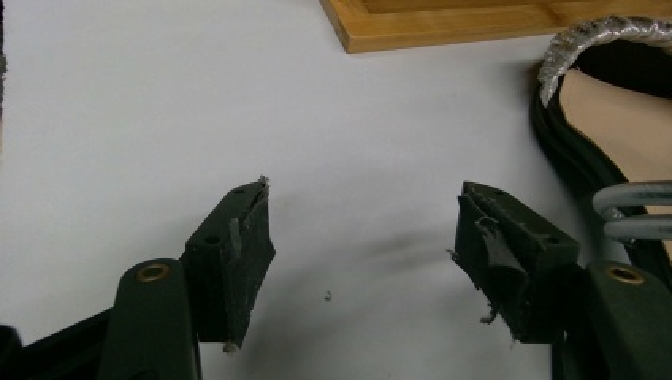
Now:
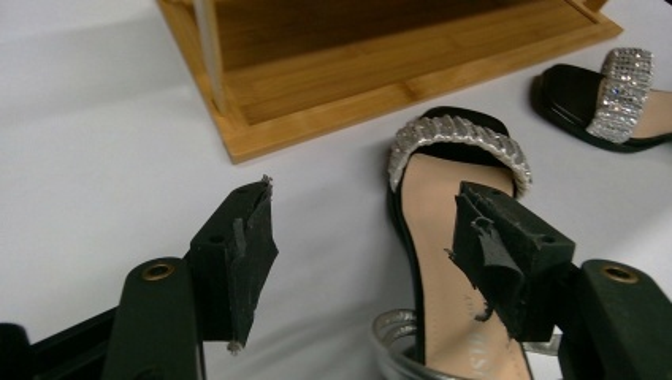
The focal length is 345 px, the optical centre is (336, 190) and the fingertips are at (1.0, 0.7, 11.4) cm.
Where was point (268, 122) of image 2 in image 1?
[391, 14]
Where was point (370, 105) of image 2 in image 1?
[507, 18]
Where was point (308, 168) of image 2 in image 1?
[435, 72]
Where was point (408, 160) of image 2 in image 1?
[566, 71]
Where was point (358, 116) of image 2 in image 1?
[495, 27]
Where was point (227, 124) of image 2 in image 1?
[344, 8]
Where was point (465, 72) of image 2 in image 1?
[616, 6]
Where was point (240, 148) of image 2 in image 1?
[360, 32]
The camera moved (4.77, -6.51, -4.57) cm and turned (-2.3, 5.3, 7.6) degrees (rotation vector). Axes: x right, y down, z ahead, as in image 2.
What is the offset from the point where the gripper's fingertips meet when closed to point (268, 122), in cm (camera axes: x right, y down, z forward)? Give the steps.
Same point in image 1: (391, 14)
Lens distortion: small
With the camera's turn undone = (391, 14) rotated by (2.3, -5.3, -7.6) degrees = (335, -6)
Parallax in y = -6 - 122 = -128 px
Pixels from centre = -6 - 190 = -196 px
Depth = (focal length * move down - pixels from centre * move ahead) / parallax = (345 * (-6.51) - (-196) * (-4.57)) / (-128) = (-2245.95 - 895.72) / (-128) = -3141.67 / (-128) = 24.5 cm
Right of the camera = (x - centre x) * depth / focal length = (268 - 336) * 24.5 / 345 = -4.8 cm
Down from the camera = (y - centre y) * depth / focal length = (122 - 190) * 24.5 / 345 = -4.8 cm
From the fingertips = (right, down, depth) - fingertips = (-4.8, -4.8, 24.5) - (1.0, 0.7, 11.4) = (-5.8, -5.5, 13.1) cm
Would closing now pinch that exact spot? no
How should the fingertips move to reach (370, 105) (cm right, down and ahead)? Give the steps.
Same point in image 1: (507, 18)
Lens distortion: small
With the camera's turn undone = (507, 18) rotated by (2.3, -5.3, -7.6) degrees = (448, -12)
Parallax in y = -12 - 105 = -117 px
Pixels from centre = -12 - 190 = -202 px
Depth = (focal length * move down - pixels from centre * move ahead) / parallax = (345 * (-6.51) - (-202) * (-4.57)) / (-117) = (-2245.95 - 923.14) / (-117) = -3169.09 / (-117) = 27.1 cm
Right of the camera = (x - centre x) * depth / focal length = (370 - 336) * 27.1 / 345 = 2.7 cm
Down from the camera = (y - centre y) * depth / focal length = (105 - 190) * 27.1 / 345 = -6.7 cm
From the fingertips = (right, down, depth) - fingertips = (2.7, -6.7, 27.1) - (1.0, 0.7, 11.4) = (1.7, -7.4, 15.7) cm
Would closing now pinch that exact spot? no
